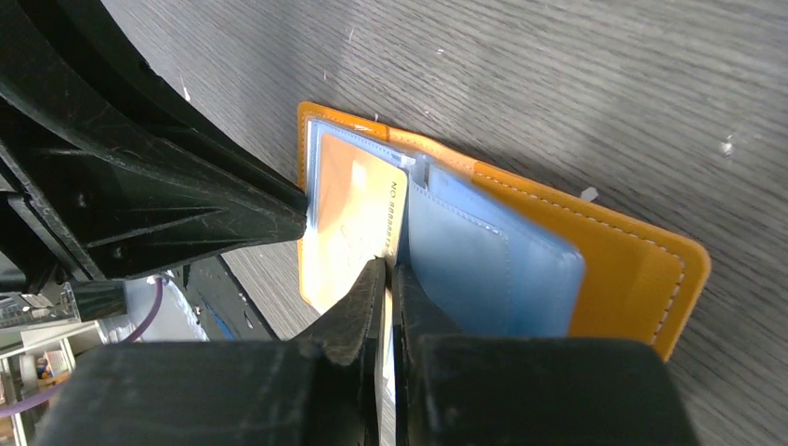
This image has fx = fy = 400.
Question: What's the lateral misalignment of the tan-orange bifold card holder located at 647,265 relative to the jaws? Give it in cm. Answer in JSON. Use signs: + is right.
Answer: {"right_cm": 5.9}

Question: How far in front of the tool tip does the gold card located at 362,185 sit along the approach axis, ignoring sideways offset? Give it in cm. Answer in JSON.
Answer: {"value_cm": 2.2}

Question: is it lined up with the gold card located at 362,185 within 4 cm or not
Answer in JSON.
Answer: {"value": true}

